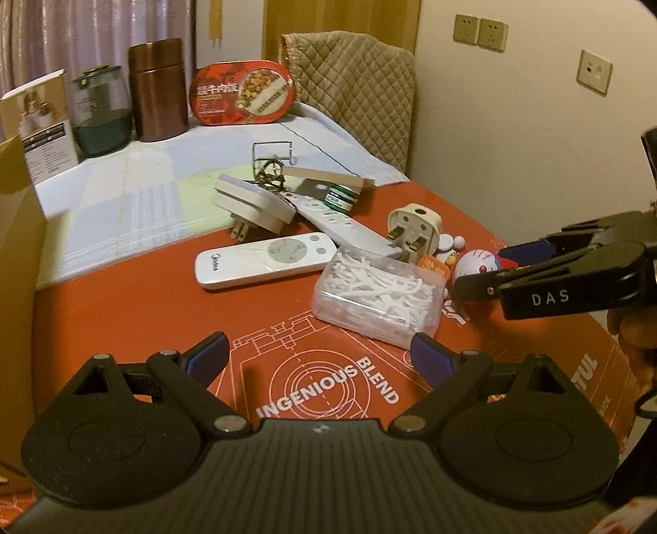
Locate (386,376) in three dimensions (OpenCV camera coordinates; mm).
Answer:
(42, 74, 185)

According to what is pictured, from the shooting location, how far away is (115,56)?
87.2 cm

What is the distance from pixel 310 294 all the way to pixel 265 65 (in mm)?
487

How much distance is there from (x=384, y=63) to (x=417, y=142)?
31.0 centimetres

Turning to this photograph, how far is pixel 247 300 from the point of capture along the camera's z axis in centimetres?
22.7

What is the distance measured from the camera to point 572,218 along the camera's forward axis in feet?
1.882

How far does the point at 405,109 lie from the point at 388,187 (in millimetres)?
569

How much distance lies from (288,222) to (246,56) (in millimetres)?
653

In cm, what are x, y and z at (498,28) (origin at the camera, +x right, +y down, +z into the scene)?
(46.5, -61.1, 52.4)

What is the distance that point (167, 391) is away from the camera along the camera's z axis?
7.2 centimetres

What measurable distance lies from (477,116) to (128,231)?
0.859 metres

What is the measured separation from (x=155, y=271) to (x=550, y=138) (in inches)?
32.98

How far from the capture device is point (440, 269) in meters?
0.229

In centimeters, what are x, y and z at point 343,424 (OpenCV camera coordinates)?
(0.5, 3.6, 6.1)

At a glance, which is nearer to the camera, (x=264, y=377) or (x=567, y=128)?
(x=264, y=377)

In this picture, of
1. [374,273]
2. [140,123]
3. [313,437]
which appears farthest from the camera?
[140,123]

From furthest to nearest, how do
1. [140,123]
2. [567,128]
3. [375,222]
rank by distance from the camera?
[567,128], [140,123], [375,222]

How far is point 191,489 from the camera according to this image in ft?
0.128

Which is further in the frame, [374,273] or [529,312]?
[374,273]

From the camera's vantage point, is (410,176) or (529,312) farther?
(410,176)

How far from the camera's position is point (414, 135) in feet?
3.031

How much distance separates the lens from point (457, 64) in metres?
0.687

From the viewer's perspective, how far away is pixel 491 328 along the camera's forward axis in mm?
215
